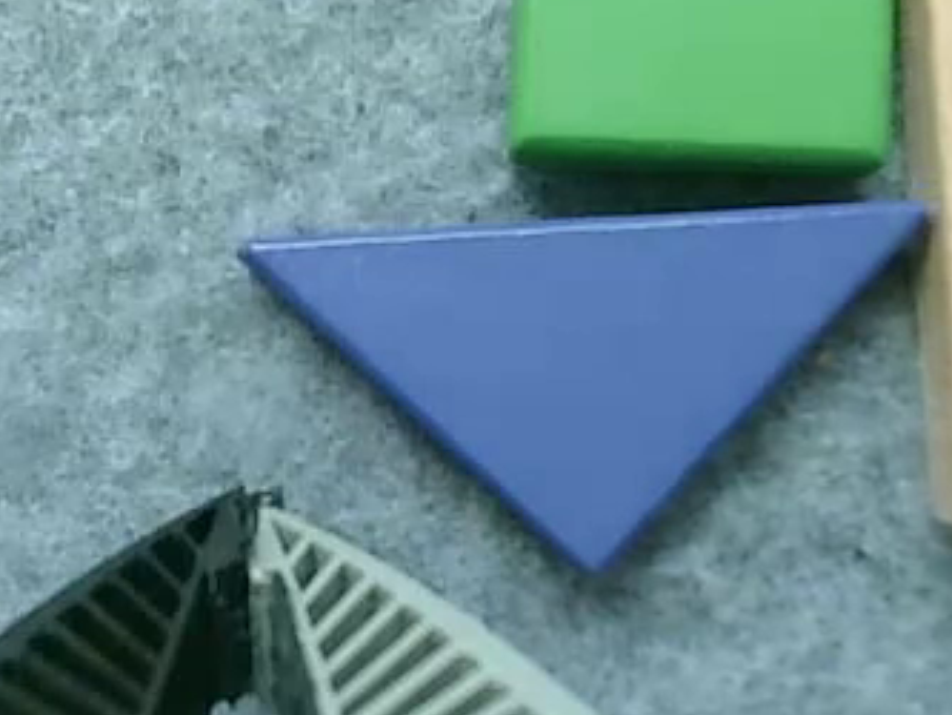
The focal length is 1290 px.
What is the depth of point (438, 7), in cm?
12.9
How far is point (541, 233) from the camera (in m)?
0.117
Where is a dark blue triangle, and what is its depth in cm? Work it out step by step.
Location: (576, 356)
Edges: (582, 222), (602, 565)
Span in pixels = sqrt((602 - 582)**2 + (565 - 222)**2) = 344 px
Real span ~ 3.1 cm
Distance = focal length * real span / span in pixels = 1290 * 3.1 / 344 = 11.6 cm
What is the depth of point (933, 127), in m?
0.117
